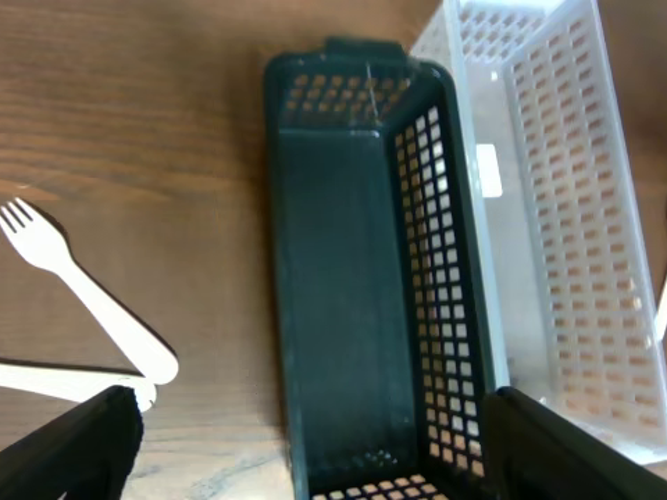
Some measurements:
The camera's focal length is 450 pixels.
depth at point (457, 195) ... 29.1 cm
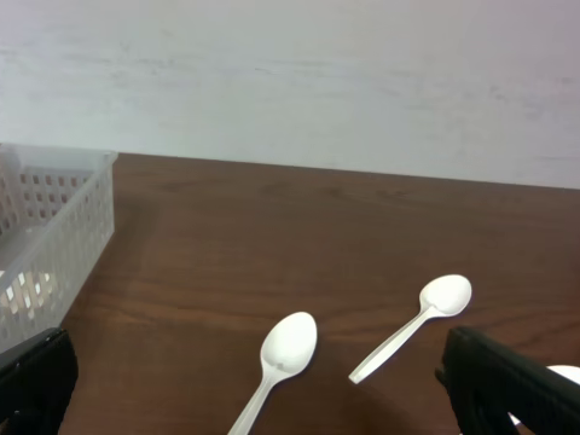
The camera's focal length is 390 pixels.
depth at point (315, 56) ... 52.2 cm
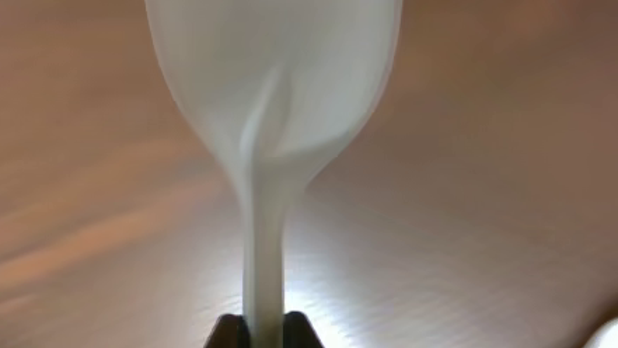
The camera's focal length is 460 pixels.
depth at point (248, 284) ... 22.5 cm
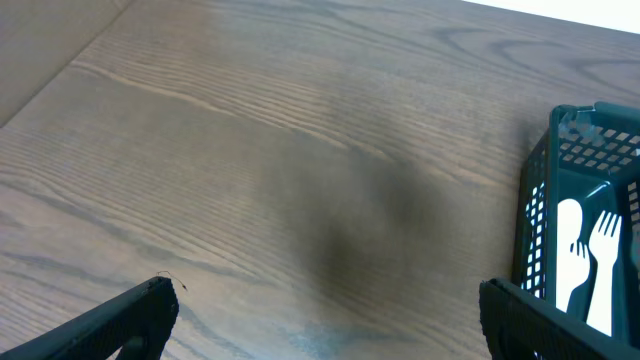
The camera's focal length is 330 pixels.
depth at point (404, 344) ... 30.3 cm
